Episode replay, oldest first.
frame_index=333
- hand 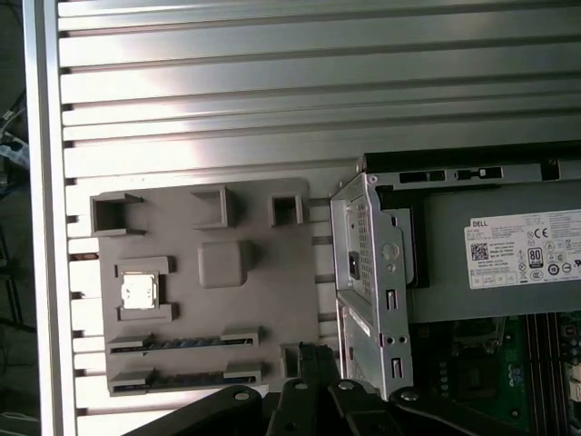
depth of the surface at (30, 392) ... 1197 mm.
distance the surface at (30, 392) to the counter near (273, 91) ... 1383 mm.
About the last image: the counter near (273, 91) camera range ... 381 mm.
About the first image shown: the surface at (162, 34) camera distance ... 382 mm.
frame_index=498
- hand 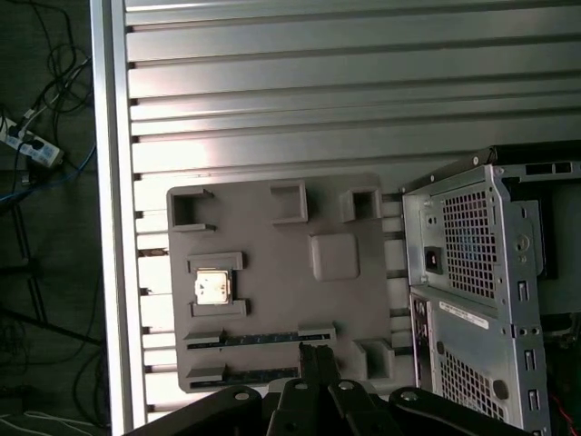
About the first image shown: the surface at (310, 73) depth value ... 382 mm.
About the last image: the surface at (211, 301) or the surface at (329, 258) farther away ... The surface at (211, 301).
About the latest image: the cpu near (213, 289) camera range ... 350 mm.
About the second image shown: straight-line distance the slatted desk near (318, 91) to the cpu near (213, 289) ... 231 mm.
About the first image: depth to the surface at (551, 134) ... 382 mm.
